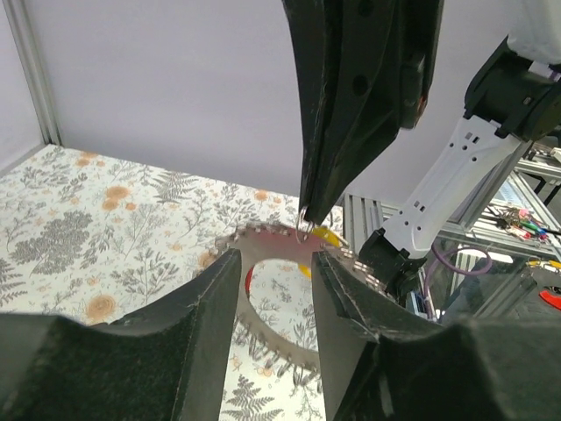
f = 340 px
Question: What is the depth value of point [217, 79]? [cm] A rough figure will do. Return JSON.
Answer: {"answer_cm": 70}

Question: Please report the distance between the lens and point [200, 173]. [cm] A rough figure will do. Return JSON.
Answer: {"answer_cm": 85}

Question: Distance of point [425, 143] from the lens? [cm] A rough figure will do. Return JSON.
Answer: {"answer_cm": 73}

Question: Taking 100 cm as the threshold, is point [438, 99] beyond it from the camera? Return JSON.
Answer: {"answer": false}

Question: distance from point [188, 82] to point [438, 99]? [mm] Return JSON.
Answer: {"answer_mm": 512}

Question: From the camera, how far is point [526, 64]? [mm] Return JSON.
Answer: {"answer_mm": 373}

